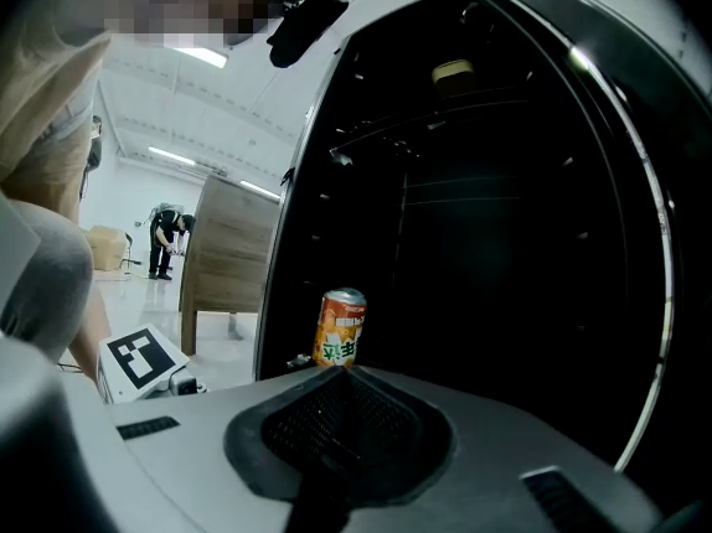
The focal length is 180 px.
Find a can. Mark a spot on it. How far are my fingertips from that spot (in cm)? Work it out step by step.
Where the fingertips would meet: at (335, 359), depth: about 10.7 cm
Can: at (342, 312), depth: about 22.8 cm
Ahead = object depth - fingertip depth = 22.8 - 10.7 = 12.1 cm
Right of the fingertips: about 0.2 cm
Down from the fingertips: about -0.3 cm
Total distance = sqrt(ahead^2 + right^2 + down^2) = sqrt(12.1^2 + 0.2^2 + (-0.3)^2) = 12.1 cm
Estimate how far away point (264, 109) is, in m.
2.50
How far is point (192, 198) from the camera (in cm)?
367.5
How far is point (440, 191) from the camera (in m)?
0.38
